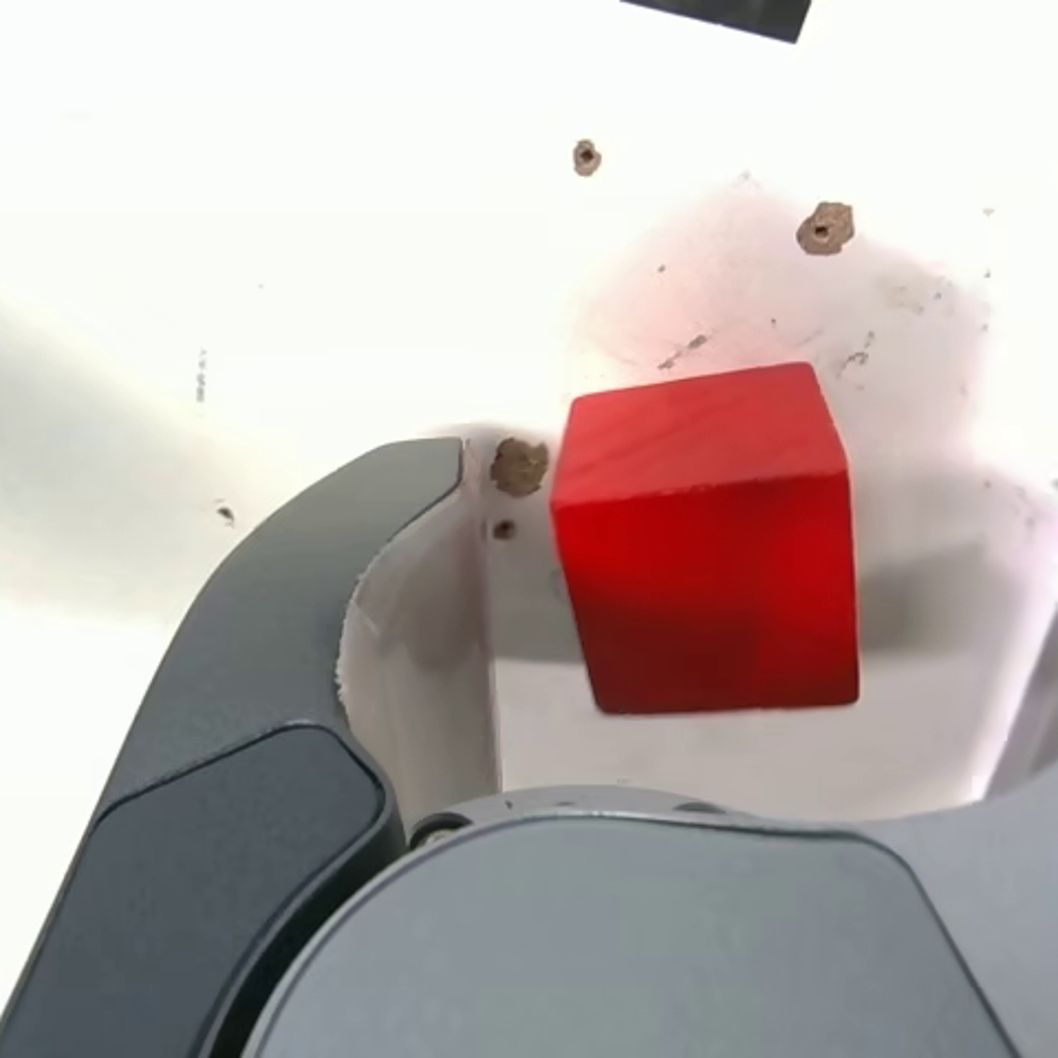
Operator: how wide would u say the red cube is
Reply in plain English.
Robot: 1.5 inches, roughly.
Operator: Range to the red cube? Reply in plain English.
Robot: I'd estimate 4.5 inches.
